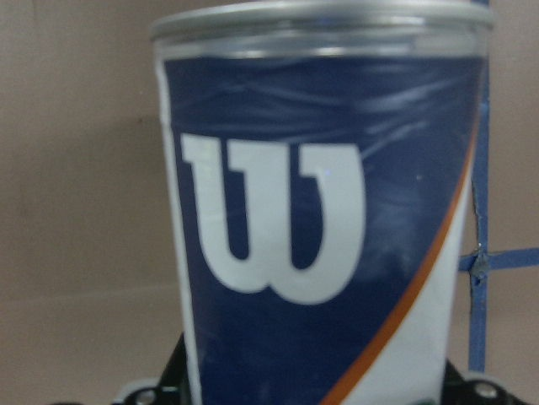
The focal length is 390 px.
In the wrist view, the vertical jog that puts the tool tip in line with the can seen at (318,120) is 0.087 meters up.
